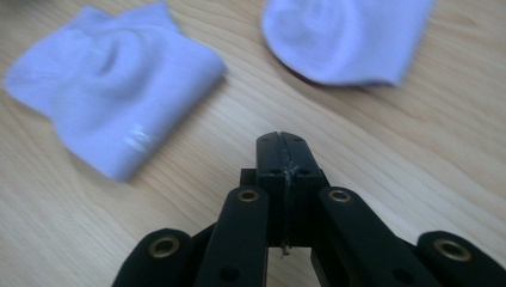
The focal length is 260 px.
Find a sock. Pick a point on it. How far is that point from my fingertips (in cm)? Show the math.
Where the fingertips would meet: pixel (273, 158), depth: about 11.2 cm
Sock: pixel (345, 41), depth: about 14.8 cm
Forward = object depth - fingertip depth = 14.8 - 11.2 = 3.6 cm
Right of the fingertips: about 4.4 cm
Down from the fingertips: about -6.5 cm
Total distance = sqrt(forward^2 + right^2 + down^2) = sqrt(3.6^2 + 4.4^2 + (-6.5)^2) = 8.6 cm
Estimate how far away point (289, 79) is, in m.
0.16
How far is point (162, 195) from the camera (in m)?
0.13
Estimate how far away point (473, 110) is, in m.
0.15
